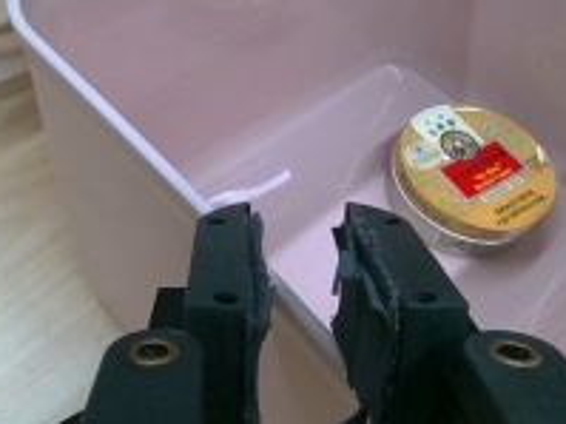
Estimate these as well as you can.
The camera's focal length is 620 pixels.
Measured from the camera, the spot at [203, 266] is 86 mm away.
In this image, the depth of the spot at [308, 385] is roughly 114 mm.
The distance between the lens and the spot at [325, 354] is 99 mm.
The spot at [21, 183] and the spot at [49, 81] differ in depth, and the closer of them is the spot at [49, 81].
The spot at [169, 7] appears at a camera distance of 201 mm.
The spot at [351, 29] lies at roughly 289 mm from the camera.
